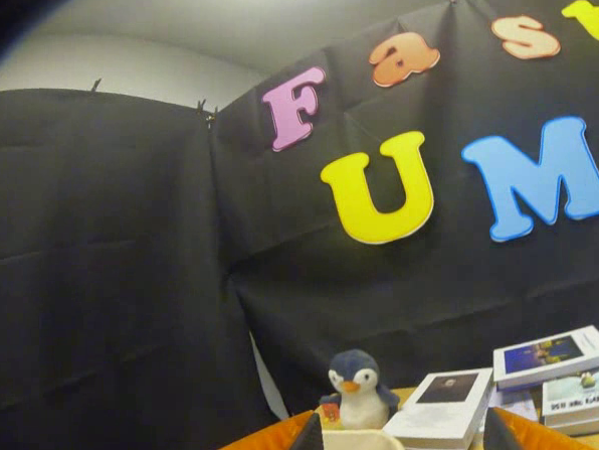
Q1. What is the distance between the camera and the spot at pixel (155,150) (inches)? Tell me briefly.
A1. Seen from the camera, the spot at pixel (155,150) lies at a depth of 45.8in.

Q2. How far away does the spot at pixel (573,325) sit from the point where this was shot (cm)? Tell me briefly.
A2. In camera coordinates, the spot at pixel (573,325) has a depth of 59.2cm.

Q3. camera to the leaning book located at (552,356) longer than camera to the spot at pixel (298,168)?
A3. no

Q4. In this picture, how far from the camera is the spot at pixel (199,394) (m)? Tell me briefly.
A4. In camera coordinates, the spot at pixel (199,394) has a depth of 0.893m.

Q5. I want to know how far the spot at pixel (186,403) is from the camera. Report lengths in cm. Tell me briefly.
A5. The spot at pixel (186,403) appears at a camera distance of 84.6cm.

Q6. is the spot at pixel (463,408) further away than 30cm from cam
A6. yes

